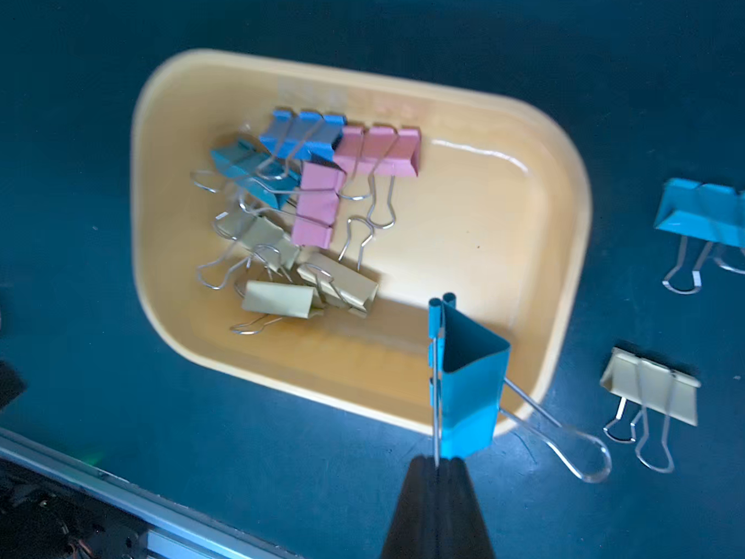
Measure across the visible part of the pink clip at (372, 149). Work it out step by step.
Real span ≈ 5.3 cm
Edges: (337, 147), (418, 153)
Apparent span = √((418 − 337)² + (153 − 147)²) = 81 px
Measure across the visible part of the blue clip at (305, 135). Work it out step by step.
Real span ≈ 4.9 cm
Edges: (265, 131), (337, 139)
Apparent span = √((337 − 265)² + (139 − 131)²) = 72 px
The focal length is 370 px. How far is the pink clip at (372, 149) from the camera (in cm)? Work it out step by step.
Distance = focal length × real span / apparent span = 370 × 5.3 / 81 = 24.2 cm
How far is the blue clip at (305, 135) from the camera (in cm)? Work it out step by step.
Distance = focal length × real span / apparent span = 370 × 4.9 / 72 = 25.2 cm
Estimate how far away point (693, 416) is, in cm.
22.6
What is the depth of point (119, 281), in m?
0.315
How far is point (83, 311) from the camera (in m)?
0.329
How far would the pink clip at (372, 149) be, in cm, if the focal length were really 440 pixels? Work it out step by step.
Distance = focal length × real span / apparent span = 440 × 5.3 / 81 = 28.8 cm
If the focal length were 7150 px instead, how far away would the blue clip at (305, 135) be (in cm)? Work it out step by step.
Distance = focal length × real span / apparent span = 7150 × 4.9 / 72 = 486.6 cm
